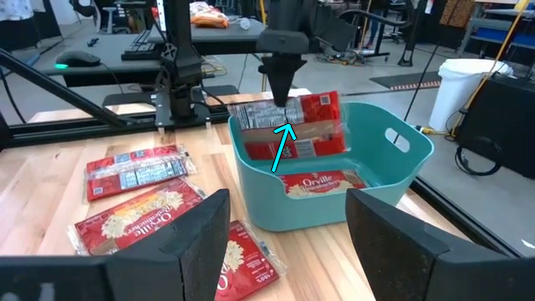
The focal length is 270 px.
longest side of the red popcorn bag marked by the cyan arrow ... 16.2 cm
